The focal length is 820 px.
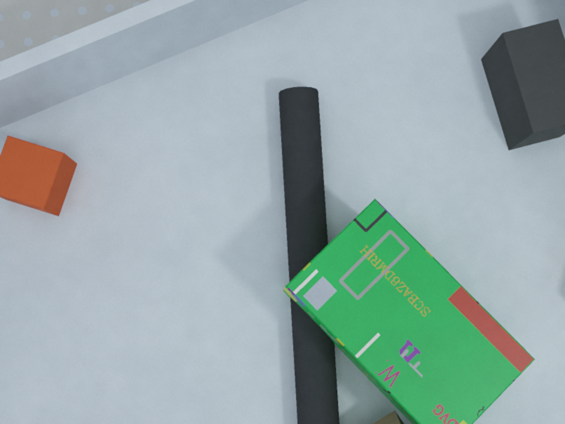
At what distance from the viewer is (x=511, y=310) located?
510mm

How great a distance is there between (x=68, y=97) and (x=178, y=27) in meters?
0.09

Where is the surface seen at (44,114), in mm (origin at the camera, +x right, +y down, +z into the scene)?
(-152, -62, 521)

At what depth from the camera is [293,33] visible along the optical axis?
1.740 ft

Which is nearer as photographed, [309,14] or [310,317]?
[310,317]

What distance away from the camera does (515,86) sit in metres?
0.48

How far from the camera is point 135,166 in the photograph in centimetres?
51.7

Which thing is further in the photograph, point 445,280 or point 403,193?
point 403,193

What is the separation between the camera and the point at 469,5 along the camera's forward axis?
0.54m

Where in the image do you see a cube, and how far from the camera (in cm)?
(34, 175), 48.0 cm

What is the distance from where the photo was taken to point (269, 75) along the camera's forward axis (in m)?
0.53

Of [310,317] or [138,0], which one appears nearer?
[310,317]

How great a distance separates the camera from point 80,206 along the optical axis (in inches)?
20.22

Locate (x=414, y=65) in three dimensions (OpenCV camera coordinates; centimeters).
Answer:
(8.6, -9.5, 52.9)

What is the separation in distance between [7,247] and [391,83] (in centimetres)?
26.4

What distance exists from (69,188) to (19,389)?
0.415 feet

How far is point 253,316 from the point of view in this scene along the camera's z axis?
1.662 ft

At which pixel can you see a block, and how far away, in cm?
(528,83), 47.8 cm

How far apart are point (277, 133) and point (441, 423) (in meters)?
0.20

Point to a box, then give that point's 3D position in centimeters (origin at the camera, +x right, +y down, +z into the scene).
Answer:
(407,322), at (6.7, 5.9, 43.5)
